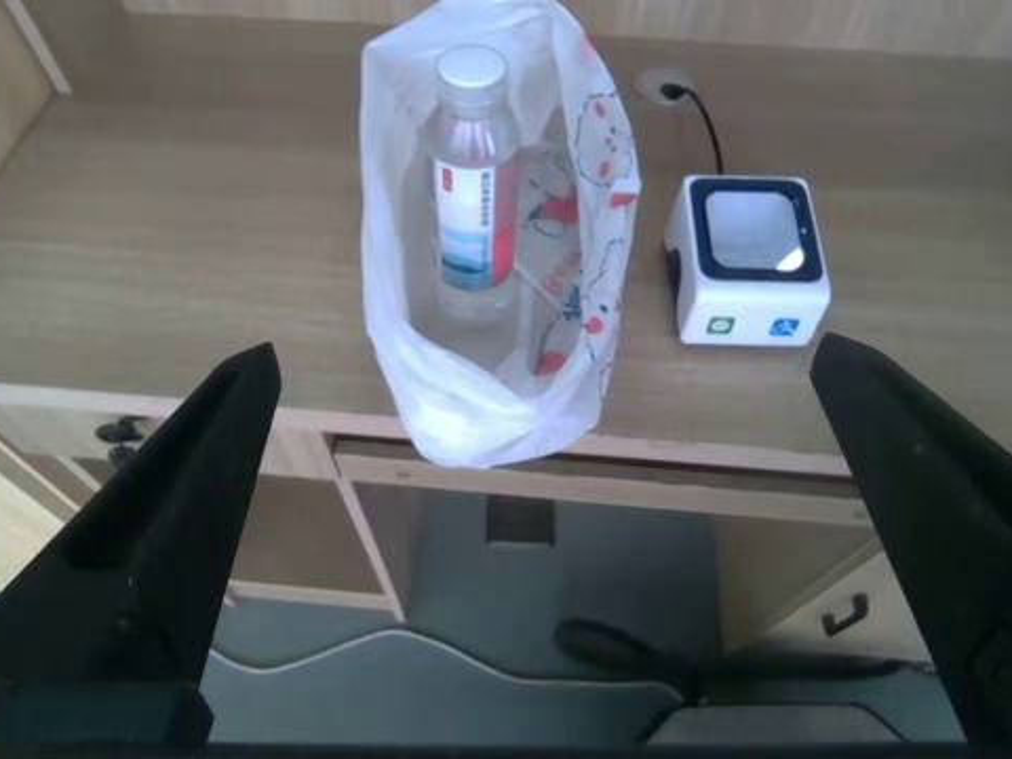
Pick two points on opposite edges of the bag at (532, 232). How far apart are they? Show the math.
Actual size ~ 16.9 cm
Endpoints: (363, 232), (631, 232)
Size in pixels = 631 - 363 = 268 px
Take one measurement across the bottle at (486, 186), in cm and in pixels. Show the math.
Actual size ~ 5.0 cm
Endpoints: (433, 186), (517, 186)
Size in pixels = 517 - 433 = 84 px
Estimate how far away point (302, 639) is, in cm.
106.9
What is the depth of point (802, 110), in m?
0.648
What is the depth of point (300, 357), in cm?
49.7
